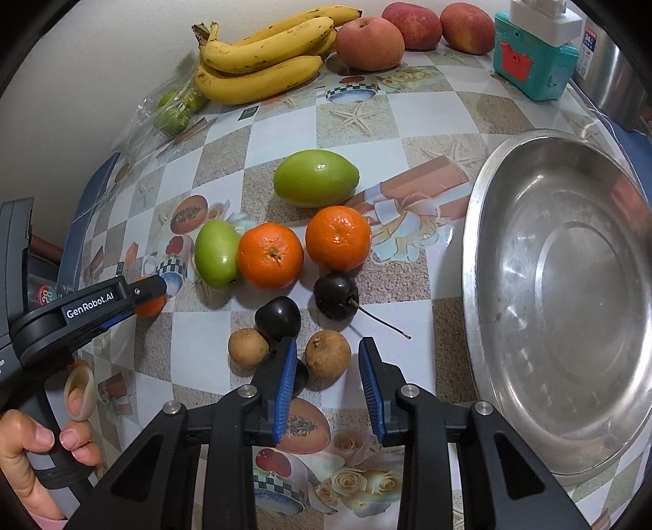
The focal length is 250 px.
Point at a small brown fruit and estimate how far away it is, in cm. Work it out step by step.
Pixel: (327, 355)
Endpoints: (305, 354), (351, 354)
Size in the image = 351 - 305 = 46 px
Real size ≈ 2.4 cm
Distance = focal length * real size / size in the image = 250 * 2.4 / 46 = 13.0 cm
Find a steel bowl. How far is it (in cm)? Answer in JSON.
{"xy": [489, 285], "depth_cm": 11.5}
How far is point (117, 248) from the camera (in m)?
0.25
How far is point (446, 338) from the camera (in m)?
0.12
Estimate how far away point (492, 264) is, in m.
0.12
